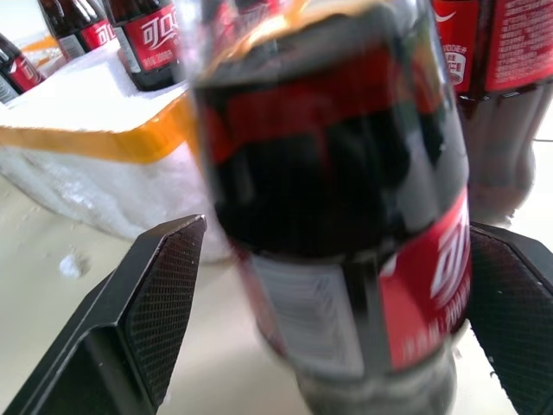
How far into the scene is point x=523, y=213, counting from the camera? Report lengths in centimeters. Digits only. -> 16.3
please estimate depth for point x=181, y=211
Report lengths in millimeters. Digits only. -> 166
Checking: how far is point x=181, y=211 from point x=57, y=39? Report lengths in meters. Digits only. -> 0.232
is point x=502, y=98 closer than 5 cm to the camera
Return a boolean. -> False
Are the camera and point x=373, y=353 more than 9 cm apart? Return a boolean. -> False
